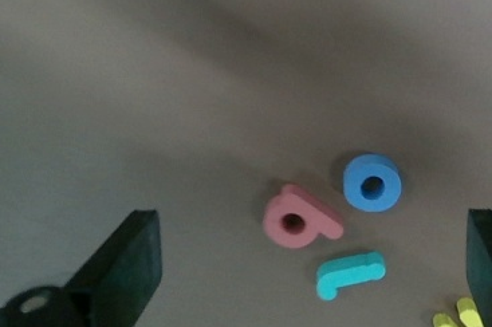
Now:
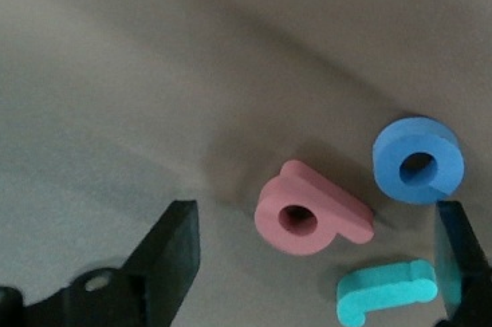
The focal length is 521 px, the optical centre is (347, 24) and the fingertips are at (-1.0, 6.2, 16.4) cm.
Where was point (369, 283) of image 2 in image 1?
[339, 267]
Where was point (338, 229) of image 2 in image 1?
[319, 230]
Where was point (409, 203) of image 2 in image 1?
[367, 211]
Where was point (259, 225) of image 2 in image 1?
[265, 228]
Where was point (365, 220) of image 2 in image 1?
[337, 223]
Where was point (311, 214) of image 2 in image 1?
[301, 220]
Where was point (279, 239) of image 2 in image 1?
[279, 237]
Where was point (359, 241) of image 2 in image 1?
[334, 238]
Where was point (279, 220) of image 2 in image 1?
[279, 224]
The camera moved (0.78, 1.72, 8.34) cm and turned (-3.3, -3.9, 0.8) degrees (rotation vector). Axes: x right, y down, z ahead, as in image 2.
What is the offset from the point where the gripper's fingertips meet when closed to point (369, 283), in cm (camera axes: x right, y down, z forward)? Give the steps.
Same point in image 1: (339, 267)
Lens distortion: small
Without the rotation = (339, 267) rotated by (3.3, 3.9, -0.8) degrees = (377, 232)
Parallax in y = 232 - 283 = -51 px
Pixels from centre = 232 - 24 = 208 px
Depth = (focal length × move down - pixels from centre × move ahead) / parallax = (521 × 1.72 - 208 × 8.34) / (-51) = (896.12 - 1734.72) / (-51) = -838.6 / (-51) = 16.4 cm
Right of the camera = (x - centre x) × depth / focal length = (369 - 347) × 16.4 / 521 = 0.7 cm
Down from the camera = (y - centre y) × depth / focal length = (283 - 24) × 16.4 / 521 = 8.2 cm
Offset = (right, down, depth) - fingertips = (0.7, 8.2, 16.4) - (-1.0, 6.2, 16.4) = (1.7, 2.0, 0.0) cm
Is that point where the fingertips would close? no
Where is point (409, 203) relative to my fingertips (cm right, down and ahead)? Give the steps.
Same point in image 1: (367, 211)
Lens distortion: small
Without the rotation = (367, 211) rotated by (3.3, 3.9, -0.8) degrees = (404, 178)
Parallax in y = 178 - 203 = -25 px
Pixels from centre = 178 - 24 = 154 px
Depth = (focal length × move down - pixels from centre × move ahead) / parallax = (521 × 1.72 - 154 × 8.34) / (-25) = (896.12 - 1284.36) / (-25) = -388.24 / (-25) = 15.5 cm
Right of the camera = (x - centre x) × depth / focal length = (409 - 347) × 15.5 / 521 = 1.8 cm
Down from the camera = (y - centre y) × depth / focal length = (203 - 24) × 15.5 / 521 = 5.3 cm
Offset = (right, down, depth) - fingertips = (1.8, 5.3, 15.5) - (-1.0, 6.2, 16.4) = (2.8, -0.9, -0.9) cm
Is that point where the fingertips would close? maybe
